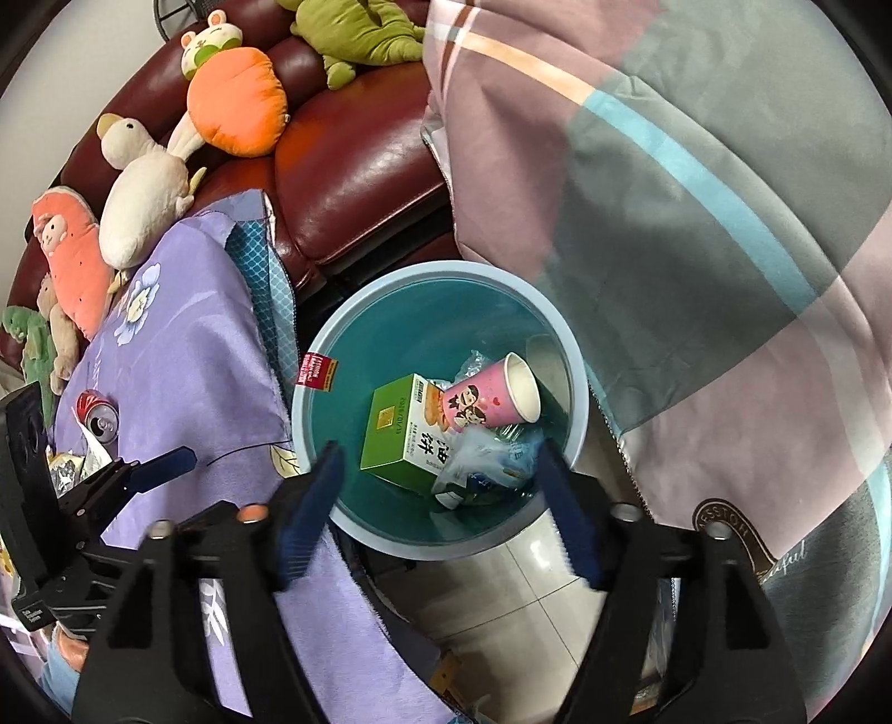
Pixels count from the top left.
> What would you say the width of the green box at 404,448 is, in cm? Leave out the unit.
8.1
